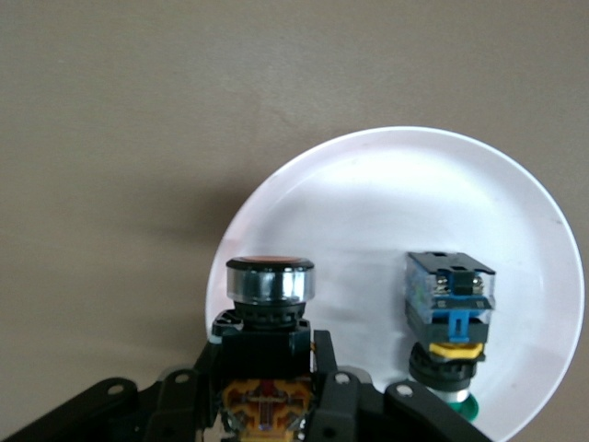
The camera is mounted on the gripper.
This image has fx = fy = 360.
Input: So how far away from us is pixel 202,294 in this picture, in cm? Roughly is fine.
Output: 19
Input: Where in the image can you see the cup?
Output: No cup in view.
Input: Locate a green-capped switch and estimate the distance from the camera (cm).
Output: 448,312, 15 cm
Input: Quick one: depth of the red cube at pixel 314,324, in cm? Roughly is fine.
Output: Not in view.
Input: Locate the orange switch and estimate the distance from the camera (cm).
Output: 270,295, 13 cm
